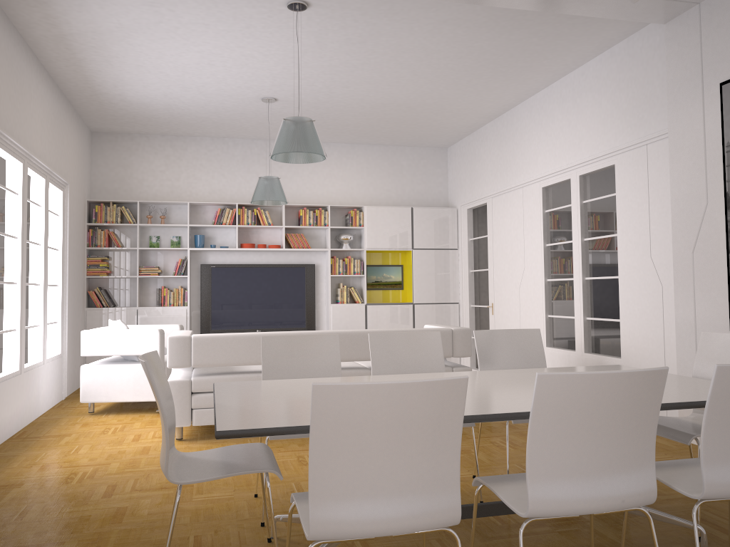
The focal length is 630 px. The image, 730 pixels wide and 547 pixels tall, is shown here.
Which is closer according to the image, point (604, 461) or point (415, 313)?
point (604, 461)

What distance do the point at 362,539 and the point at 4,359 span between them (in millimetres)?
4545

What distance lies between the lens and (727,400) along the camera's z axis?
7.03 ft

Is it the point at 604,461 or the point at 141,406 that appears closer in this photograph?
the point at 604,461

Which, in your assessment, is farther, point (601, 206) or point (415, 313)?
point (415, 313)

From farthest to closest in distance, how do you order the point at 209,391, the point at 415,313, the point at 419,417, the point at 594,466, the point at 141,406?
the point at 415,313 > the point at 141,406 > the point at 209,391 > the point at 594,466 > the point at 419,417

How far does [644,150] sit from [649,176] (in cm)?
25

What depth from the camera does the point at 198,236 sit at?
8.93 m

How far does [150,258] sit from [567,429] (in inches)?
311

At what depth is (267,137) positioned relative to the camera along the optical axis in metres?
9.41

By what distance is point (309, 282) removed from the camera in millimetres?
9411

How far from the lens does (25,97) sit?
5.73 m

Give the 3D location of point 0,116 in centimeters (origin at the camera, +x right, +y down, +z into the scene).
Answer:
(-291, -115, 505)

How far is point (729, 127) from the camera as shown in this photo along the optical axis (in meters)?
4.45

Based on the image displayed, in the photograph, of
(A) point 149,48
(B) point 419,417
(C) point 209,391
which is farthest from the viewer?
(A) point 149,48

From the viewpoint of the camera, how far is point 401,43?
5.89 meters

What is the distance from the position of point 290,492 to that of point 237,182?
6366 mm

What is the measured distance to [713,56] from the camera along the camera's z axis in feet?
15.1

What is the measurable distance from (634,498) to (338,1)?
4.25m

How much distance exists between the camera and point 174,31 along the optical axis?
5576 millimetres

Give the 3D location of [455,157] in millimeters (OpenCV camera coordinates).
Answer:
(1415, -1610, 9919)

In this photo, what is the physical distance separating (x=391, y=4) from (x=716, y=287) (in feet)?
10.8

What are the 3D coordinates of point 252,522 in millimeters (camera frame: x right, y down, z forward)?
(-580, 1355, 3265)
